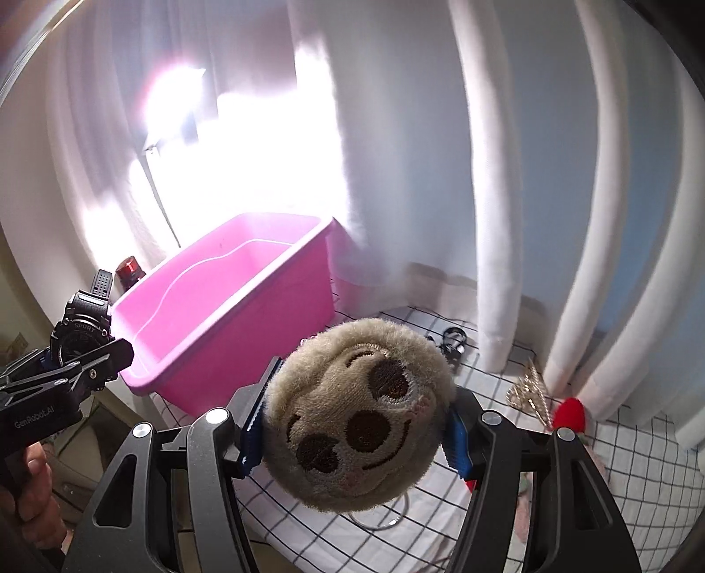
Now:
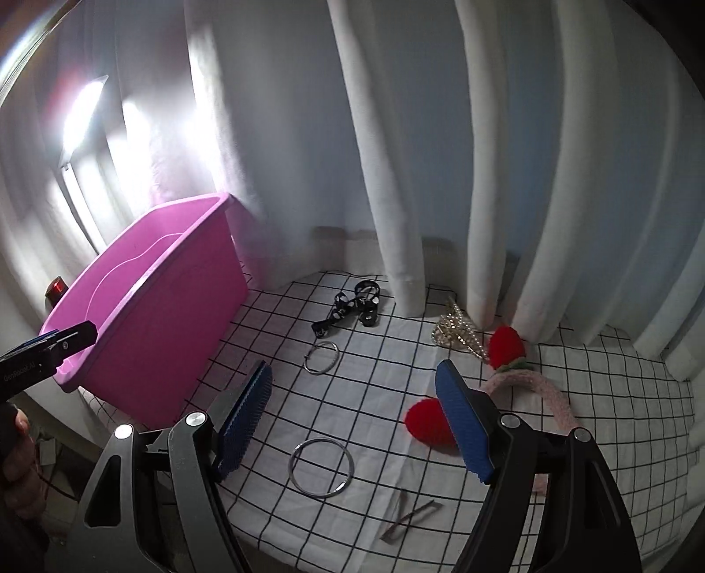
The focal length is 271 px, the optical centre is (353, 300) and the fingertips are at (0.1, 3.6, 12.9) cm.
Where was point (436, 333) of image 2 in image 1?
[511, 394]
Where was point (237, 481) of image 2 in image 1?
[292, 499]
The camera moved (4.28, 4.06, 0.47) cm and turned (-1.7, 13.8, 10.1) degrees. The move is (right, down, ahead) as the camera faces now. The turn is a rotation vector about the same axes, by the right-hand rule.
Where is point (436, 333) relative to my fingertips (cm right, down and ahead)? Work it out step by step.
Match in image 1: (511, 394)
Lens distortion: too large to triangulate
Depth by eye ~ 35.8 cm
Right of the camera ~ 11.5 cm
Down from the camera ~ 4.5 cm
Offset = (right, down, depth) - fingertips = (11.5, 4.5, 35.8) - (0.1, 3.6, 12.9) = (11.4, 0.9, 22.9) cm
Between the fingers? no
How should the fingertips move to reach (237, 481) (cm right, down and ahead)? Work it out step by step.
Match in image 1: (292, 499)
Lens distortion: too large to triangulate
Depth by eye ~ 24.2 cm
Right of the camera ~ -13.5 cm
Down from the camera ~ 20.9 cm
Offset = (right, down, depth) - fingertips = (-13.5, 20.9, 24.2) - (0.1, 3.6, 12.9) = (-13.6, 17.3, 11.3) cm
Between the fingers? no
